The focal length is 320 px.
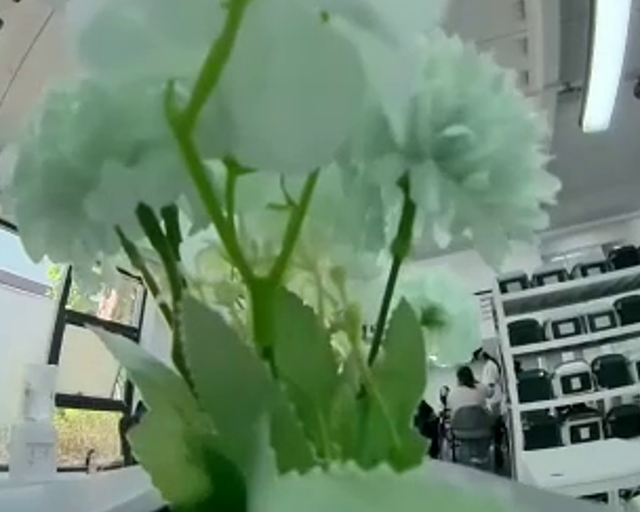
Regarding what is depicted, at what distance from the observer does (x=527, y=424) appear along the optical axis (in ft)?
6.211

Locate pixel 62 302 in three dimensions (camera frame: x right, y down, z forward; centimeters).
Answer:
(-249.2, 39.5, 252.6)

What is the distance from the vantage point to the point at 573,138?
2.108 metres

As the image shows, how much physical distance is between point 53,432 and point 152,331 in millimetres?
1510

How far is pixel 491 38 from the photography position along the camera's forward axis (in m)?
1.560

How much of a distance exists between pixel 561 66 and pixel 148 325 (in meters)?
4.278

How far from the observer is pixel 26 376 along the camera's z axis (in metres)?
1.743

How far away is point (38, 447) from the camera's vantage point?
1570mm

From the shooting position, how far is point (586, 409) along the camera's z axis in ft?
5.785

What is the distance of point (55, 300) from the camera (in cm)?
248.1

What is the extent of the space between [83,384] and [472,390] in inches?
158.92

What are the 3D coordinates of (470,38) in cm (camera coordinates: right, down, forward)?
(86.0, -125.9, 157.7)

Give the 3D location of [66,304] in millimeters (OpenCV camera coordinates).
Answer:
(-2495, 425, 2585)

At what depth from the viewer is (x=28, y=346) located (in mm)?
2110

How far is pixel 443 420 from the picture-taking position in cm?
317.1
